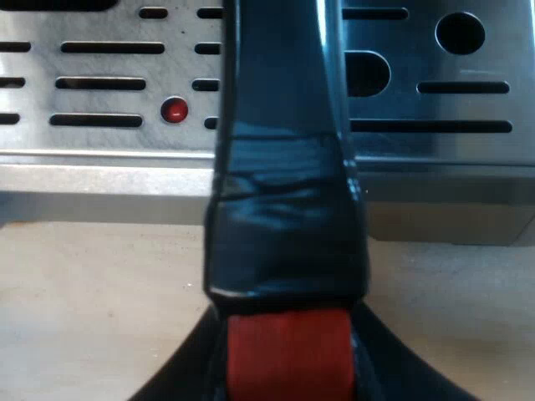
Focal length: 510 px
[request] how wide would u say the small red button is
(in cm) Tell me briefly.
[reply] I'd put it at 1.0 centimetres.
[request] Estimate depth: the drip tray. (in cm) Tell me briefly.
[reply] The drip tray sits about 19.9 centimetres away.
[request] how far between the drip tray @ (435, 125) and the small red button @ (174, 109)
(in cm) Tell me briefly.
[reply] Somewhere around 10.3 centimetres.
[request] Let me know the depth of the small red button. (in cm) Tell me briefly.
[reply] It's 20.5 centimetres away.
